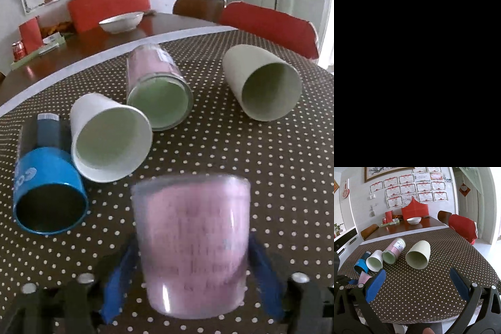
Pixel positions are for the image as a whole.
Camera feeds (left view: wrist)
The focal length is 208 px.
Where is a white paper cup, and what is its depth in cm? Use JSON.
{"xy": [108, 140], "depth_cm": 18.0}
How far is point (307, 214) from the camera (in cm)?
16.3
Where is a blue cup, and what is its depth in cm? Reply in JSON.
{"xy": [49, 191], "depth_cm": 14.3}
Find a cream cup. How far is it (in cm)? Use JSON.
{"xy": [260, 81], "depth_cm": 23.9}
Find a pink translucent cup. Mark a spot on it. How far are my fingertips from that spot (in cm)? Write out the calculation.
Where the fingertips would meet: pixel (191, 238), depth: about 13.1 cm
Pink translucent cup: pixel (193, 245), depth: about 8.2 cm
Ahead = object depth - fingertip depth = 8.2 - 13.1 = -4.9 cm
Right of the fingertips: about 0.1 cm
Down from the fingertips: about -1.0 cm
Straight-line distance = sqrt(ahead^2 + right^2 + down^2) = sqrt((-4.9)^2 + 0.1^2 + (-1.0)^2) = 5.0 cm
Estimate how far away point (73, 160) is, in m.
0.15
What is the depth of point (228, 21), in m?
0.64
